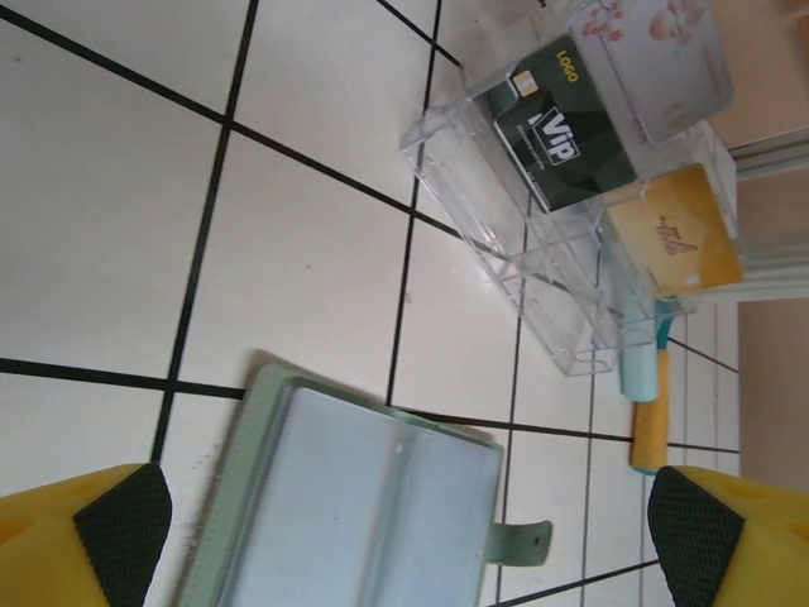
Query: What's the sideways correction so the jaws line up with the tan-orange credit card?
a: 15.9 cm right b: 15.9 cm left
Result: a
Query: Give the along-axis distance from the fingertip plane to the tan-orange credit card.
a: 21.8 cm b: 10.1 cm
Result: a
